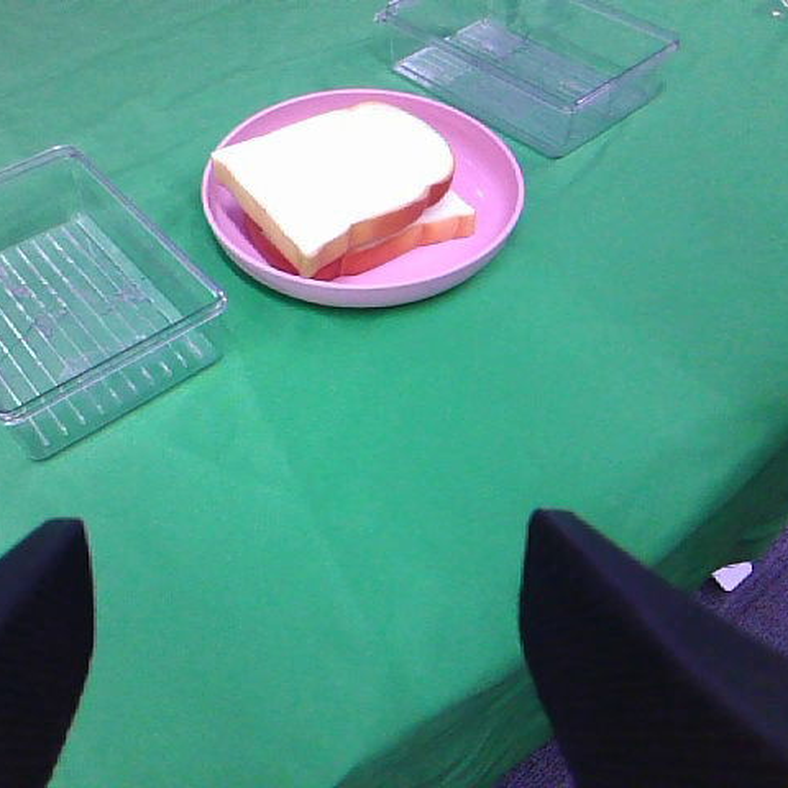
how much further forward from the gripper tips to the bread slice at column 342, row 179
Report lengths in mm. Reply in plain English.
The bread slice at column 342, row 179 lies ahead of the gripper tips, along the gripper axis, by 419 mm.
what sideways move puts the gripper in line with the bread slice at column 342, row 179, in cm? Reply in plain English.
The side offset from the fingertips to the bread slice at column 342, row 179 works out to 3.0 cm to the right.
